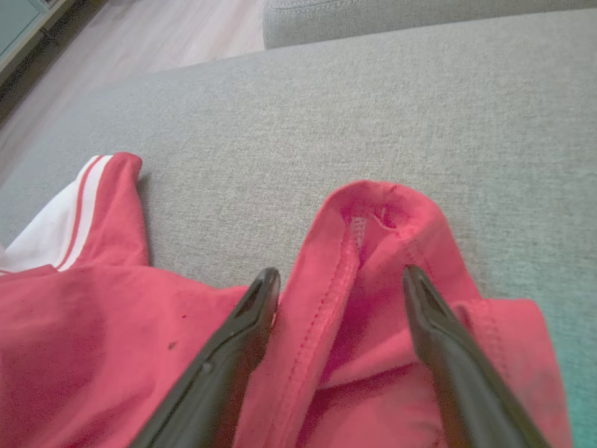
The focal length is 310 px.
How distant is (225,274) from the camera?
0.175 m

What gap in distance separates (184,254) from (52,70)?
2245mm

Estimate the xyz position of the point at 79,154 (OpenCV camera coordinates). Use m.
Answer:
(-0.215, -0.069, 0.327)

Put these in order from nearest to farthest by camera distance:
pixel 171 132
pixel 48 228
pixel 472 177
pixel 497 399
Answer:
1. pixel 497 399
2. pixel 472 177
3. pixel 48 228
4. pixel 171 132

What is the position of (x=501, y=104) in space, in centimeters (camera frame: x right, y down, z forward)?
(11.5, -6.8, 16.3)

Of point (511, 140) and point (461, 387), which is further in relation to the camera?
point (511, 140)

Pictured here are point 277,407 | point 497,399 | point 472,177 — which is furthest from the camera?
point 472,177

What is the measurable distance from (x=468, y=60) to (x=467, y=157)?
9.0 centimetres

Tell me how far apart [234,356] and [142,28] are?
6.419ft

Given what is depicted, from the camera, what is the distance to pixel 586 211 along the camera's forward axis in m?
0.116

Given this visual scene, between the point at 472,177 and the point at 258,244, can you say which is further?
the point at 258,244

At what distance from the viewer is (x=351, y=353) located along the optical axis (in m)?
0.101

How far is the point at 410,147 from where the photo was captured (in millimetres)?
170

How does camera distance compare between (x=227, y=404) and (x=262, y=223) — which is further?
(x=262, y=223)

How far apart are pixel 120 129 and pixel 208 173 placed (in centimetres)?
15.5

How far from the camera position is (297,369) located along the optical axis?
0.093 metres

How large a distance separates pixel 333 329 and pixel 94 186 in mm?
195

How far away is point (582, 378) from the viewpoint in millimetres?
92

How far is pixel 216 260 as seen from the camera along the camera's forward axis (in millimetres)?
183

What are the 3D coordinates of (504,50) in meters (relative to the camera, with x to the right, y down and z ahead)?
(0.135, -0.115, 0.188)

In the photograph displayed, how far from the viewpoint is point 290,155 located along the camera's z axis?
0.671 ft

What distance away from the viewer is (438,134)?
16.8cm

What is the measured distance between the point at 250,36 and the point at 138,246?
45.08 inches
